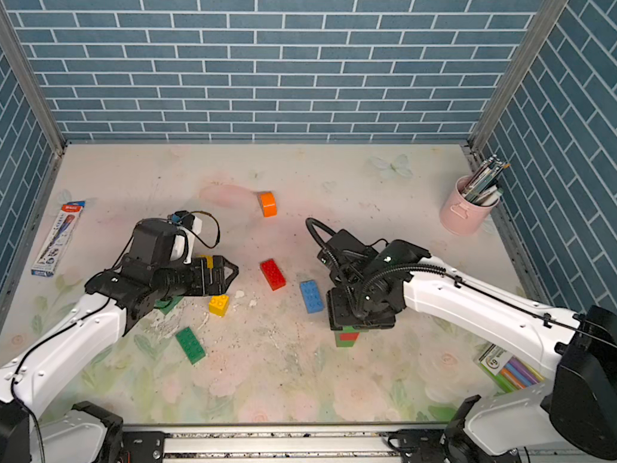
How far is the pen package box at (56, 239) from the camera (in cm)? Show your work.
Edges: (39, 277), (74, 201)
Real span: about 20.1 cm
Span in pixels = sqrt((74 - 39)^2 + (277 - 201)^2) = 84 px
Focal length: about 440 px
Distance from the camera = focal length * real span / span in pixels = 440 * 20.1 / 84 = 105.3 cm
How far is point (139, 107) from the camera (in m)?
1.18
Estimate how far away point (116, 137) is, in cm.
126.1
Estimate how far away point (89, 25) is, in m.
1.00
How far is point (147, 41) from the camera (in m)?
1.03
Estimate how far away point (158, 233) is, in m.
0.65
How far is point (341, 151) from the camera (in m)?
1.23
